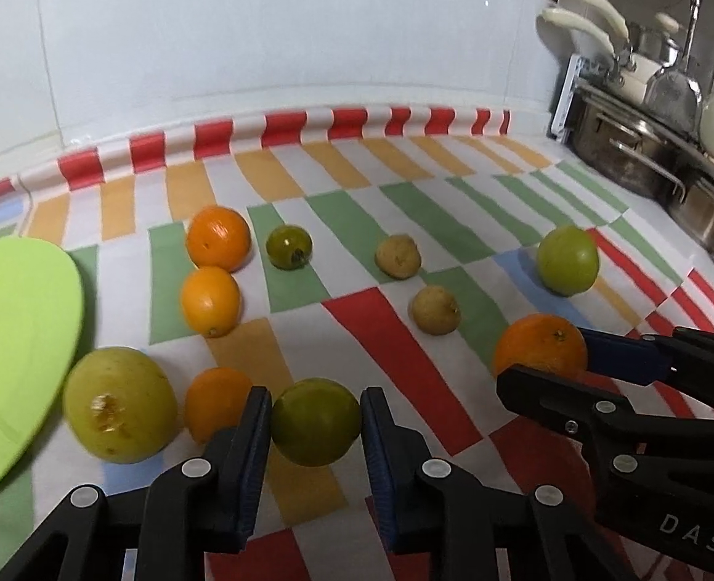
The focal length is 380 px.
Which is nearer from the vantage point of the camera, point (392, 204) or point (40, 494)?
point (40, 494)

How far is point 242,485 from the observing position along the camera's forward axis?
7.1 cm

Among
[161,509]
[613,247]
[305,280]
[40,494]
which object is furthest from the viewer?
[613,247]

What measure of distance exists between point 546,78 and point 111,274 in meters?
0.673

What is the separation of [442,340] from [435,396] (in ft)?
0.126

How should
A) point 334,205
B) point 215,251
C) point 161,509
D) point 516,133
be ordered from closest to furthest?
1. point 161,509
2. point 215,251
3. point 334,205
4. point 516,133

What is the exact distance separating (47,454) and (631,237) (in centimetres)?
53.1

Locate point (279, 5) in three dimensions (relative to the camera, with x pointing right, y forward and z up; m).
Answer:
(-0.067, 0.290, 0.283)

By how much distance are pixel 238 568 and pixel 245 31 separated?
0.408m

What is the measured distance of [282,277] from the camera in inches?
9.03

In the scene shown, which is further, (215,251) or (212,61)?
(212,61)

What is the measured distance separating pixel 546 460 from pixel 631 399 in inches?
3.50

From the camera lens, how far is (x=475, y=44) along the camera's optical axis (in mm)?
418

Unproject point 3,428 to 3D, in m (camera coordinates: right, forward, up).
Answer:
(-0.167, 0.112, -0.066)

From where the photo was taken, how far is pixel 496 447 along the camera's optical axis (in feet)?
0.535

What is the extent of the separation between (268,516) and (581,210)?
1.381 feet

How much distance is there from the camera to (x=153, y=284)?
211 millimetres

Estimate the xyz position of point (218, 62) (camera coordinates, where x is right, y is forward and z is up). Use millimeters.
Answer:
(-129, 304, 225)

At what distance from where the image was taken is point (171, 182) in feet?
0.999

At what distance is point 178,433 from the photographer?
0.147m

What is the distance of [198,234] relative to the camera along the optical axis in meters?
0.204

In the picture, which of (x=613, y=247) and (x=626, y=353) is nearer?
(x=626, y=353)

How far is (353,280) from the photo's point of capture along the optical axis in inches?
9.25
